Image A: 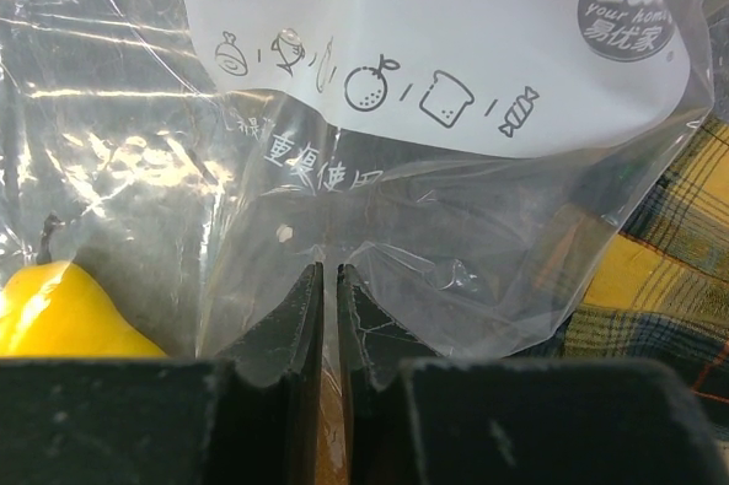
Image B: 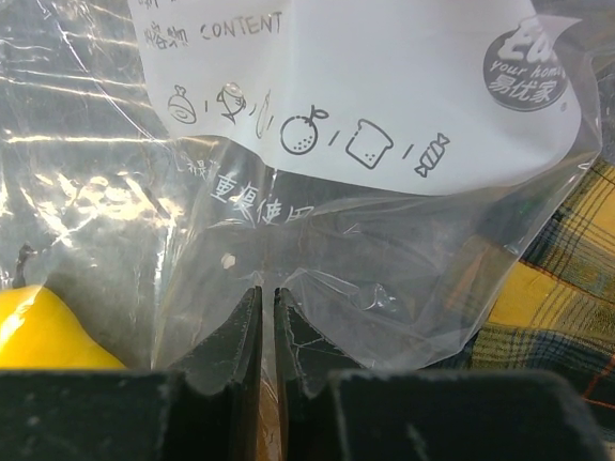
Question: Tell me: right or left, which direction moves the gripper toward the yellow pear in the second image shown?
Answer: Left

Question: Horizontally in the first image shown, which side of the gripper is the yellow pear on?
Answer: Left

